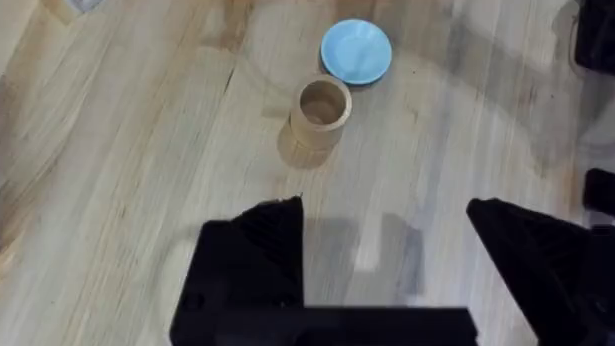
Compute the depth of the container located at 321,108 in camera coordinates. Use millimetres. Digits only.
384
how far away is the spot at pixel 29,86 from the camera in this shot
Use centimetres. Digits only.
38.2
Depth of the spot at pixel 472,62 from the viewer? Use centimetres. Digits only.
42.7
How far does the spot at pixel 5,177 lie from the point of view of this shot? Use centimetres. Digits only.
35.9
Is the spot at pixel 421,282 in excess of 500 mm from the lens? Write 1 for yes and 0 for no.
0
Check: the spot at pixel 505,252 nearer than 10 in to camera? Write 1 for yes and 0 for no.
1
